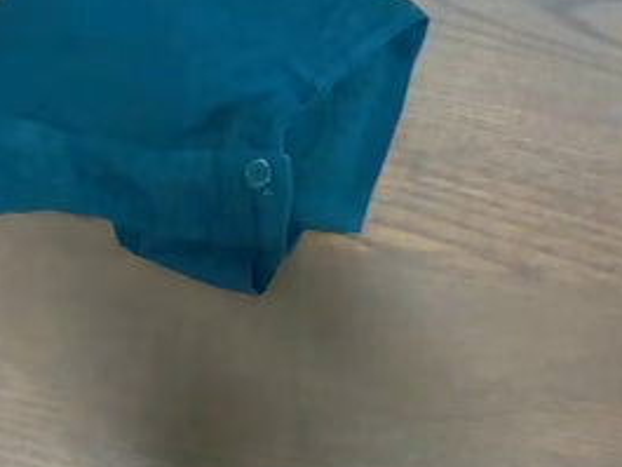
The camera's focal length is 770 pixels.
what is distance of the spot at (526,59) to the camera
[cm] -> I'd say 57.3 cm.
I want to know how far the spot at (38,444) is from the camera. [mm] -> Around 388 mm.
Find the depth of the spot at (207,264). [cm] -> 43.8 cm.
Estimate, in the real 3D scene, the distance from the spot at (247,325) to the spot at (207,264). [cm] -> About 4.2 cm.
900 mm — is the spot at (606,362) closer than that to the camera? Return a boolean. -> true
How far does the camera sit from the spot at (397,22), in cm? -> About 50.3 cm from the camera.
